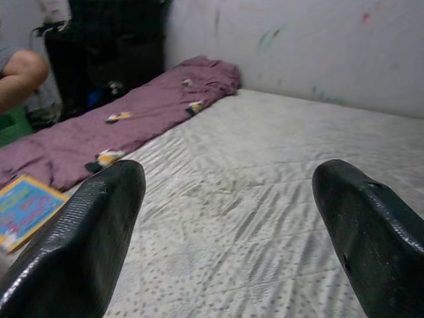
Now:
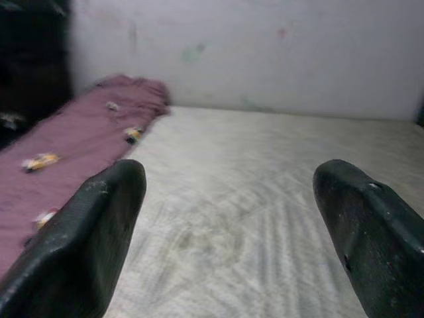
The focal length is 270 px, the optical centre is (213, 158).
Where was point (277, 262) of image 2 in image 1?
[259, 226]
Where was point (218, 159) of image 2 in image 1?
[258, 137]
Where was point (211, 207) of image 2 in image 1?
[228, 172]
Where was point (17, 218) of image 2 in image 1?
[87, 149]
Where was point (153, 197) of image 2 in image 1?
[185, 156]
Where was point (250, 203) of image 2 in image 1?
[266, 177]
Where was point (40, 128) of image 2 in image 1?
[129, 94]
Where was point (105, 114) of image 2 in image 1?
[179, 89]
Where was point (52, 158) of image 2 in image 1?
[127, 115]
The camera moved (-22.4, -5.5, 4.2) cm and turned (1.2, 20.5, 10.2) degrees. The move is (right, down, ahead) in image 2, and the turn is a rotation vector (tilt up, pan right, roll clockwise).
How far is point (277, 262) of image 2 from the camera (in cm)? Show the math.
Match in image 1: (259, 226)
Lens distortion: small
With the camera's turn undone = (259, 226) rotated by (-1.2, -20.5, -10.2) degrees = (174, 231)
Parallax in x = 174 - 277 = -103 px
Pixels from centre = 174 - 213 = -39 px
Depth = (focal length * move right - pixels from centre * move ahead) / parallax = (270 * (-22.4) - (-39) * 4.2) / (-103) = (-6048 - (-163.8)) / (-103) = -5884.2 / (-103) = 57.1 cm
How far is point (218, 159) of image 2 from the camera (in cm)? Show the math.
Match in image 1: (258, 137)
Lens distortion: small
With the camera's turn undone = (258, 137) rotated by (-1.2, -20.5, -10.2) degrees = (157, 144)
Parallax in x = 157 - 218 = -61 px
Pixels from centre = 157 - 213 = -56 px
Depth = (focal length * move right - pixels from centre * move ahead) / parallax = (270 * (-22.4) - (-56) * 4.2) / (-61) = (-6048 - (-235.2)) / (-61) = -5812.8 / (-61) = 95.3 cm
